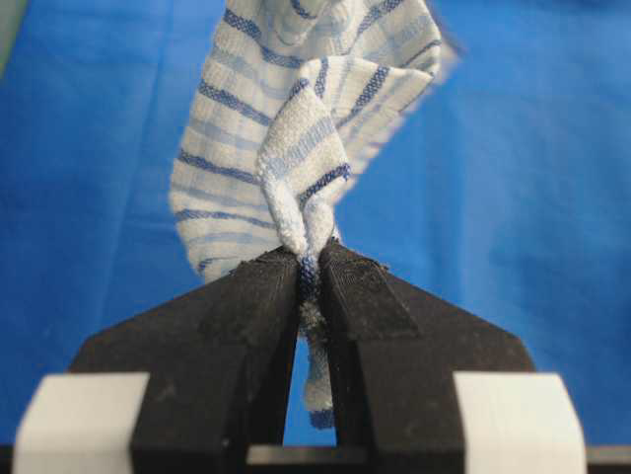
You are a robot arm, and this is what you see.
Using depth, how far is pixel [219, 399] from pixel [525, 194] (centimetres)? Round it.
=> Roughly 60 cm
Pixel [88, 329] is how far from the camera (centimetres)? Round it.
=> Roughly 55 cm
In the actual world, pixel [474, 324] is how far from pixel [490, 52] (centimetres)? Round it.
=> Roughly 67 cm
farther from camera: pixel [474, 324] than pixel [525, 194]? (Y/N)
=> N
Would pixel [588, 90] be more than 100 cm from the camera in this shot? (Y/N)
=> N
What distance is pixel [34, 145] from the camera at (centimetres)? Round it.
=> Roughly 64 cm
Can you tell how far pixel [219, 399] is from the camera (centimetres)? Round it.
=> Roughly 8 cm
